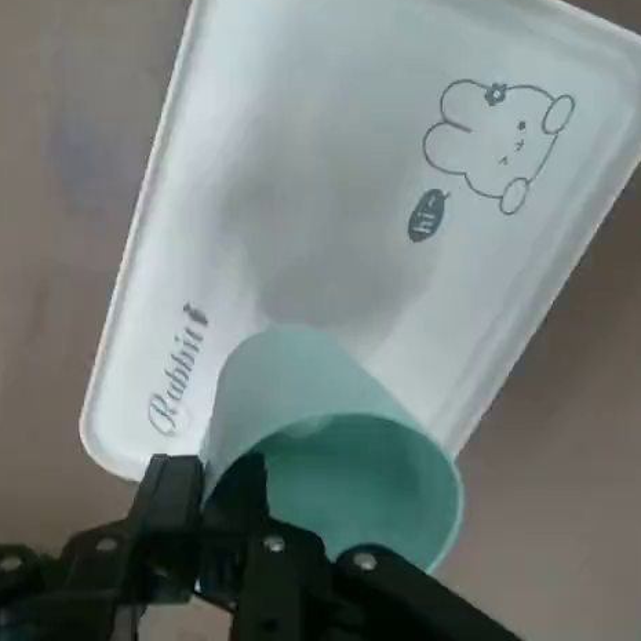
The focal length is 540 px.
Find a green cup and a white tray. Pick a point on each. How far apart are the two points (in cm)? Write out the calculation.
Green cup: at (359, 476), depth ≈ 19.3 cm
White tray: at (390, 159), depth ≈ 26.1 cm
Gap across the image ≈ 13.9 cm
Depth gap = 26.1 - 19.3 = 6.8 cm
Distance = sqrt(gap across the image^2 + depth gap^2) = sqrt(13.9^2 + 6.8^2) = 15.5 cm
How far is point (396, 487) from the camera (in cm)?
17.9
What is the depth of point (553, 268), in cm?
28.3
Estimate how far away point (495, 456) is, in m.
0.338
